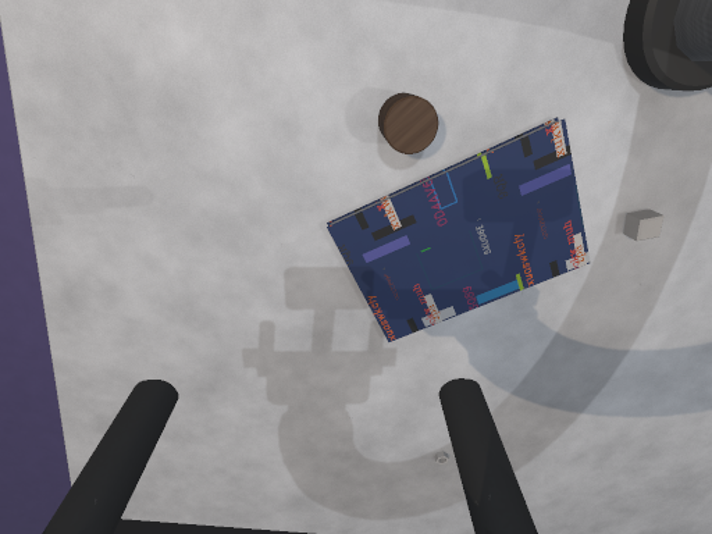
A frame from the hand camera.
> Judge whether the cylinder near (x=408, y=123) lies more than 100 mm away from the camera. Return a boolean.
true
> Where along the depth axis is the block near (x=643, y=224), counting from the camera? (in mm) Answer in a sentence.
Measured from the camera, the block near (x=643, y=224) is 282 mm away.
> What's the as-the-crow-flies distance from the cylinder near (x=408, y=123) to the block near (x=643, y=224)? (in mm) Answer in a sentence.
Measured point to point, the cylinder near (x=408, y=123) and the block near (x=643, y=224) are 201 mm apart.
> What is the Euclidean distance between point (x=106, y=224) and the book near (x=467, y=232)? (in mm) Tell me briefly.
Point (x=106, y=224) and the book near (x=467, y=232) are 269 mm apart.
> How far back from the lens is point (x=99, y=85)? (in mm) Tell me briefly.
From the lens, point (x=99, y=85) is about 235 mm away.
> Of the two, the book near (x=467, y=232) and the nut near (x=441, y=458), which one is farther back? Answer in a sentence.
Of the two, the book near (x=467, y=232) and the nut near (x=441, y=458), the farther is the nut.
> Estimate the camera's range to point (x=587, y=53). (in mm) Tell me briefly.
The z-distance from the camera to point (x=587, y=53) is 242 mm.
